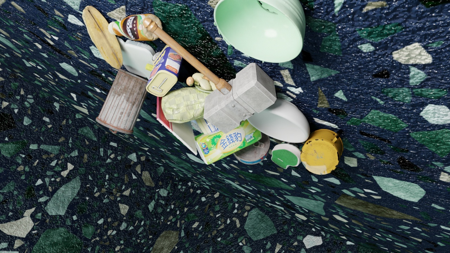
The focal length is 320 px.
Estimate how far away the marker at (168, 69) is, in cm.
96.6
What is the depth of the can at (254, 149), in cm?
107.9
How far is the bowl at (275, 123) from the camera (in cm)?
85.5
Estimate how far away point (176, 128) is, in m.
0.92
